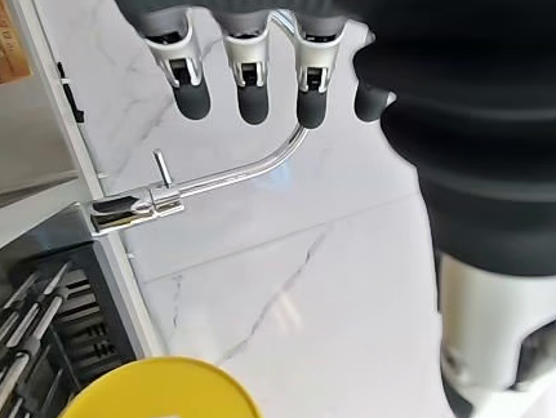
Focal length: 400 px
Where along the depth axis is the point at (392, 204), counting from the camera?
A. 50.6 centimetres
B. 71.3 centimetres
B.
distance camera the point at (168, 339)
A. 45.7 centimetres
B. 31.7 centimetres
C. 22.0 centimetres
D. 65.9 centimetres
D.
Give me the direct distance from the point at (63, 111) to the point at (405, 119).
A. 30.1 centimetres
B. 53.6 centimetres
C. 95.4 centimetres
B.
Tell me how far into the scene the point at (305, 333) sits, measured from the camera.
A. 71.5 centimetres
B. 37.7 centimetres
A.
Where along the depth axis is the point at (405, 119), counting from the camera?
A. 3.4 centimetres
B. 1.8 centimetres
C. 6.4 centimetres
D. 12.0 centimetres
C.
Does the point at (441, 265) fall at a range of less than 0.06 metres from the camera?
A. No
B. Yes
A.
